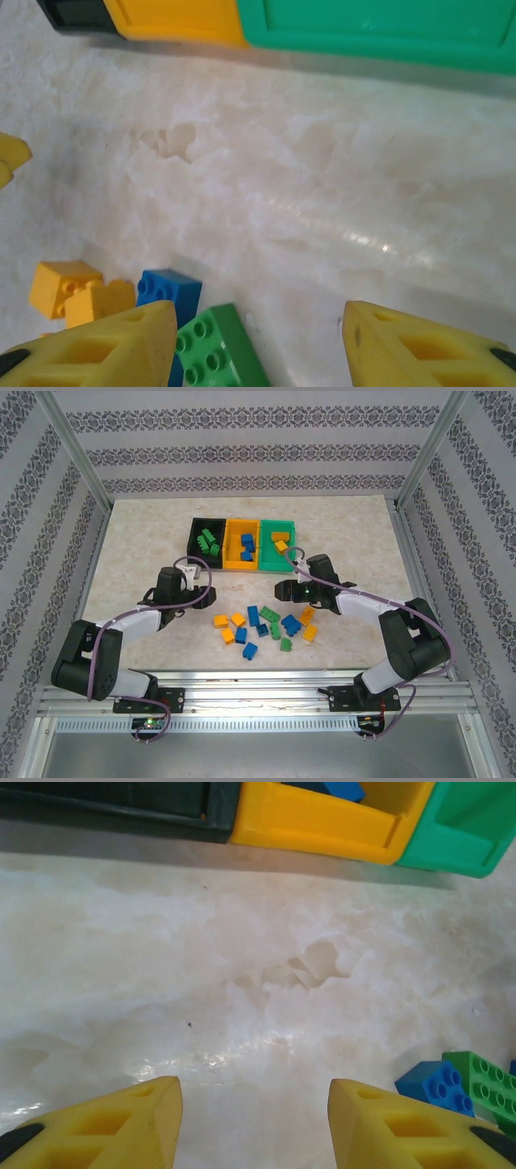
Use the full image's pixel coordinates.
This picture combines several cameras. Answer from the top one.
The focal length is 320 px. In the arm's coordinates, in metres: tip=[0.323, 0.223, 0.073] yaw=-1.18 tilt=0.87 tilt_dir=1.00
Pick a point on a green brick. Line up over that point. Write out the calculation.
Green brick: at (218, 347)
Going straight down, the gripper lands at: (336, 299)
Error right in the picture ≈ -0.053 m
Error up in the picture ≈ -0.024 m
Picture right, in the arm's axes = (cos(yaw), sin(yaw)) = (cos(-1.18), sin(-1.18)) = (0.381, -0.925)
Picture up, in the arm's axes = (-sin(yaw), cos(yaw)) = (0.925, 0.381)
Move = error right × picture right + error up × picture up = -0.053 × (0.381, -0.925) + (-0.024) × (0.925, 0.381) = (-0.042, 0.040) m
Target = tip + move = (0.323, 0.223) + (-0.042, 0.040) = (0.281, 0.263) m
Length of the move = √((-0.042)² + 0.040²) = 0.058 m
Lined up already (within 0.02 m)? 0.058 ≥ 0.02, so no
